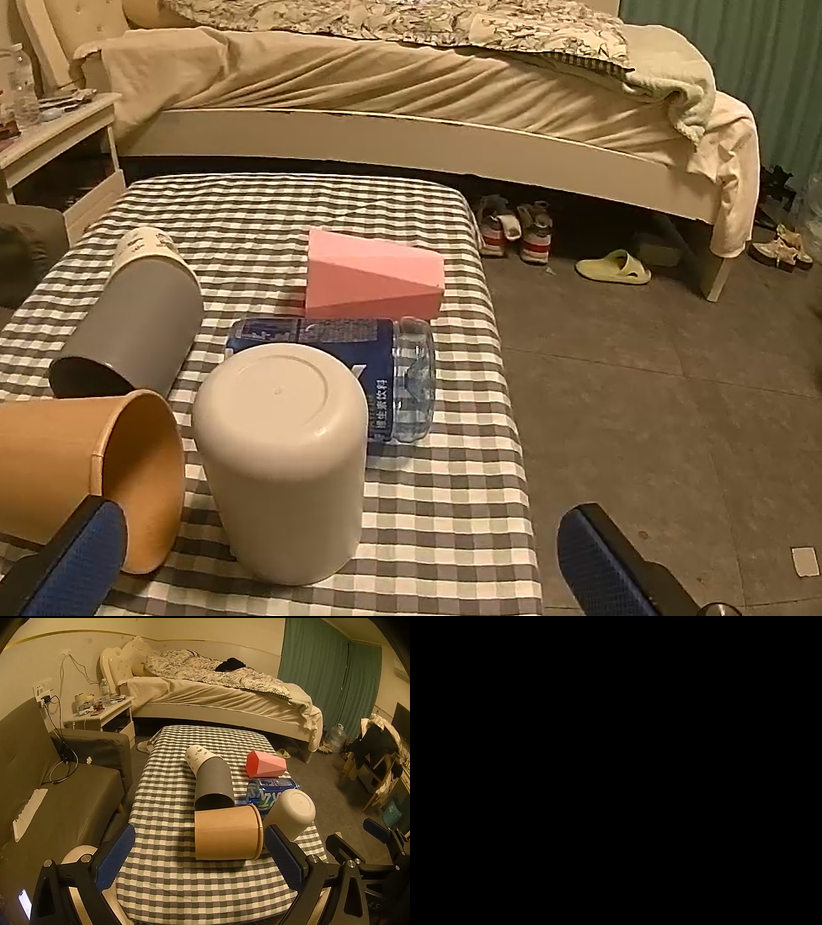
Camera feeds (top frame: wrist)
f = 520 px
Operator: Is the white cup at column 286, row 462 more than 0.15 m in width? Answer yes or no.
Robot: No.
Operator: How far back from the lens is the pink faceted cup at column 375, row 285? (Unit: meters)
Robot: Estimated at 0.348 m.
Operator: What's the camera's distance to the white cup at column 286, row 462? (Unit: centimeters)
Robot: It's roughly 17.6 cm from the lens.
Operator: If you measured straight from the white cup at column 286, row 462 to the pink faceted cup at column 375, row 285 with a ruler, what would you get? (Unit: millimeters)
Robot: They're about 195 mm apart.
